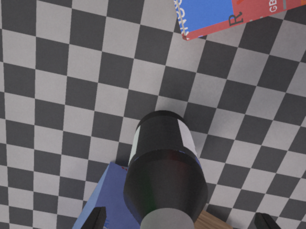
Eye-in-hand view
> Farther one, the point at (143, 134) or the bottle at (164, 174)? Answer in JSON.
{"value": "point at (143, 134)"}
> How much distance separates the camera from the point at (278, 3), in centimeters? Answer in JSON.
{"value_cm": 15}
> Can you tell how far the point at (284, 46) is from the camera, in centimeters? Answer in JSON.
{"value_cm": 19}
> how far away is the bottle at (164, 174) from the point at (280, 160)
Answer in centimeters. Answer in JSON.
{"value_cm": 17}
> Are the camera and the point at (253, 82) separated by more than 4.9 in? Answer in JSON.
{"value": true}
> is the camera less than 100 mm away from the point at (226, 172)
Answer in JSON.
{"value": false}
